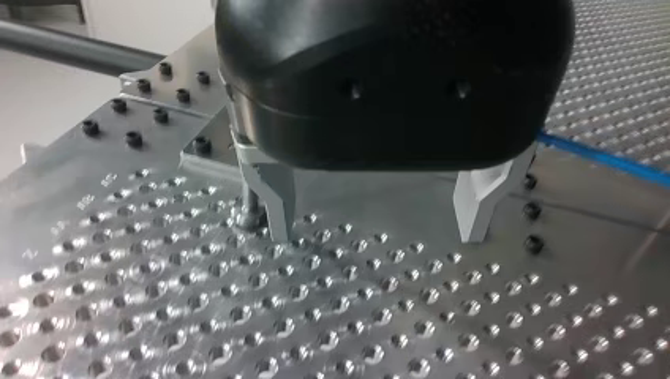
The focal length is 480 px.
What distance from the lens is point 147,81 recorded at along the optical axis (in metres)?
0.34

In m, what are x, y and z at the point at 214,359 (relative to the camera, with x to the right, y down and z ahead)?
(-0.050, 0.064, 0.194)

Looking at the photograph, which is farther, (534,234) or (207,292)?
(534,234)

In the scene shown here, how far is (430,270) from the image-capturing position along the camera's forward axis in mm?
245

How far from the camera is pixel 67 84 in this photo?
1628 millimetres

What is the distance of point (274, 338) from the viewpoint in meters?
0.20

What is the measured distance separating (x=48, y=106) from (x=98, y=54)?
4.273ft

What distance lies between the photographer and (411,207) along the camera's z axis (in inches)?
11.05

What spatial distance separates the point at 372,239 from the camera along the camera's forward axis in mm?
257

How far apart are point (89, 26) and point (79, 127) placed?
1.72 metres

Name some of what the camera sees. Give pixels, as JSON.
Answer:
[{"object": "blue cable", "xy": [601, 158]}]

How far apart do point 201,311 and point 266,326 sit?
2.9 centimetres

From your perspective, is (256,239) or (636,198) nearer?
(256,239)

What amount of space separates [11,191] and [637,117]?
0.45 m

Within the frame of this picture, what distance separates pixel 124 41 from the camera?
5.705ft

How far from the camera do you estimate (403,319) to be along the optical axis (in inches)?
8.66

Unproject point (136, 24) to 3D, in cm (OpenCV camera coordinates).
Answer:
(-70.7, -61.4, 168.7)
